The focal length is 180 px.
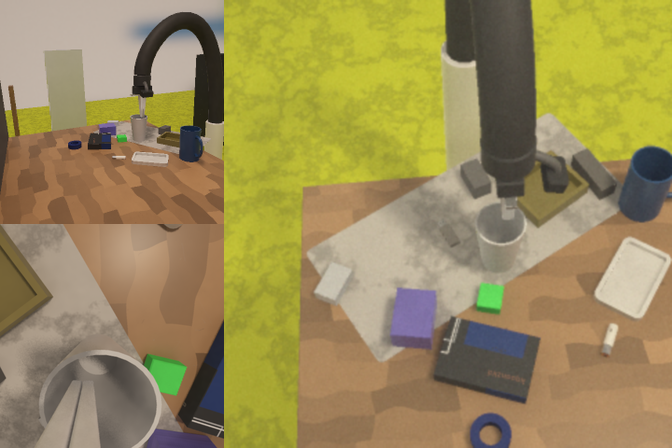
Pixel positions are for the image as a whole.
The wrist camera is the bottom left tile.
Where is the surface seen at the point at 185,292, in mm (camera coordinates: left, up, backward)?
(-84, 50, -211)

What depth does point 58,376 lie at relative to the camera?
0.413ft

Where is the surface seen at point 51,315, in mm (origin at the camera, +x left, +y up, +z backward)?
(71, 24, -201)

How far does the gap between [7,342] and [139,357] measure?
0.532ft

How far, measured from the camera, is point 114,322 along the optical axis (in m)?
0.209

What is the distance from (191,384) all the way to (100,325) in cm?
14.0

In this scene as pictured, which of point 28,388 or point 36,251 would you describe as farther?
point 28,388

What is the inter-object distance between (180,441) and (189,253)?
22.5 cm

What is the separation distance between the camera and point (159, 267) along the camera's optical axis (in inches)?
7.97

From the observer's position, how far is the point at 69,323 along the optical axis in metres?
0.205

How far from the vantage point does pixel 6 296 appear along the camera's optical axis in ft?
0.620

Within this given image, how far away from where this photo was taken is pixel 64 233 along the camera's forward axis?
18.5cm

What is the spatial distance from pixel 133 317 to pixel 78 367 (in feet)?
0.288

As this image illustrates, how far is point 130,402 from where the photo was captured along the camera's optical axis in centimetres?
14.8

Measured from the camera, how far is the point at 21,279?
18.7 centimetres
